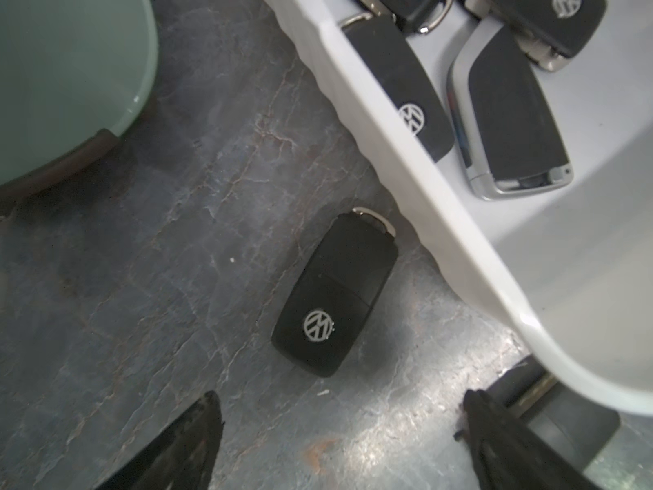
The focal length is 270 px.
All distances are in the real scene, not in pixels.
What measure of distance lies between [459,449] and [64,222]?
20.9 centimetres

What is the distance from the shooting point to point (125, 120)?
0.11 meters

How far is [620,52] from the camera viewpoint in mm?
127

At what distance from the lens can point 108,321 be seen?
0.13 metres

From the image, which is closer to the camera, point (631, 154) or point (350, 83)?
point (350, 83)

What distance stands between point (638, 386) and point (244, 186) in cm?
14.7

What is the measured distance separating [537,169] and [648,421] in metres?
0.13

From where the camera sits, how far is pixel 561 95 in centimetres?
12.8

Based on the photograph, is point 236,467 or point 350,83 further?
point 236,467

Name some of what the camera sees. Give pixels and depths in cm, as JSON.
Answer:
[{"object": "grey marbled tabletop", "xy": [145, 254], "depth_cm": 13.2}, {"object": "round silver badge", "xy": [318, 325], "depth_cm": 11.2}]

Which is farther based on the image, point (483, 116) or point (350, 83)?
point (483, 116)

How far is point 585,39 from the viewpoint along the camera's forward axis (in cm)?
11.3

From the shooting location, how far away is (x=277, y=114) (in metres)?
0.13

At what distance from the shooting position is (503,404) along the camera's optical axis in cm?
12.4

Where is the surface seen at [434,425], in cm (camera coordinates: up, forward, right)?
(-8.0, 12.6, 5.1)

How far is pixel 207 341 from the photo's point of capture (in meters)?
0.13

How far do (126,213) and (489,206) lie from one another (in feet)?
0.56

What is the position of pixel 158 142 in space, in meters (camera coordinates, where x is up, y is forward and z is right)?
(0.045, 0.134, -0.078)
